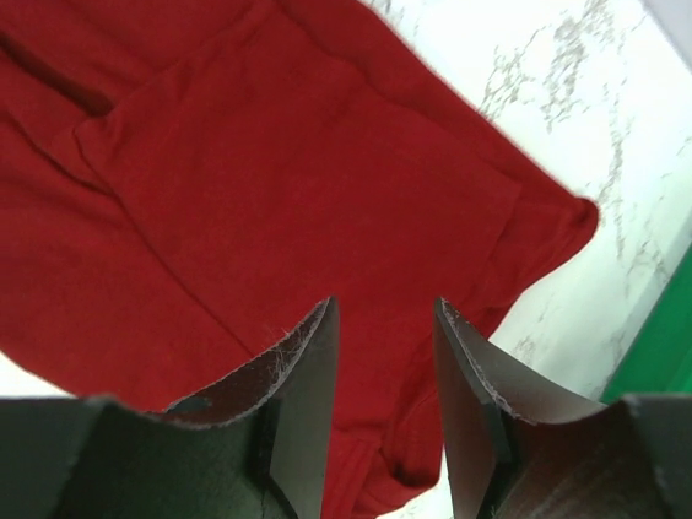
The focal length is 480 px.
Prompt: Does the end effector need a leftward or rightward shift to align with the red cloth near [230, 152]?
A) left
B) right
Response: A) left

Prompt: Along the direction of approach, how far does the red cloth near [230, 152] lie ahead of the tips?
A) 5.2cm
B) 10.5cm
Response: B) 10.5cm

